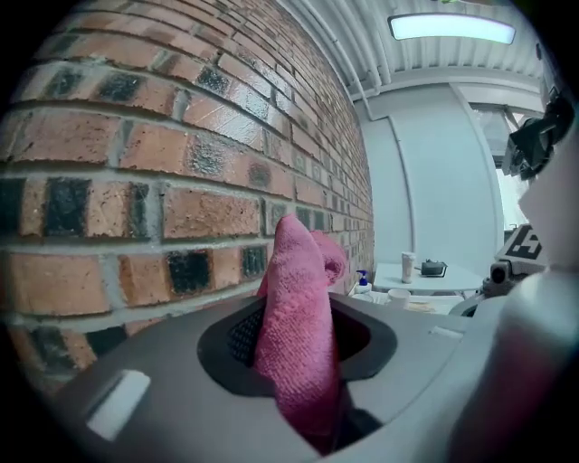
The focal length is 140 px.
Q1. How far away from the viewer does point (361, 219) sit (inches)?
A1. Somewhere near 29.0 in.

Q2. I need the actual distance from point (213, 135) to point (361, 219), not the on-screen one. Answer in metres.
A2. approx 0.788 m

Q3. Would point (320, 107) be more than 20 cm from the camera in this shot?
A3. yes

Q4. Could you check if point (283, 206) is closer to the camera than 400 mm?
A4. yes

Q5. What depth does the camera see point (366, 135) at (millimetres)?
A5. It's 1234 mm away.

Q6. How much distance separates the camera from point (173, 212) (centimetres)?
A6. 10.2 cm from the camera.

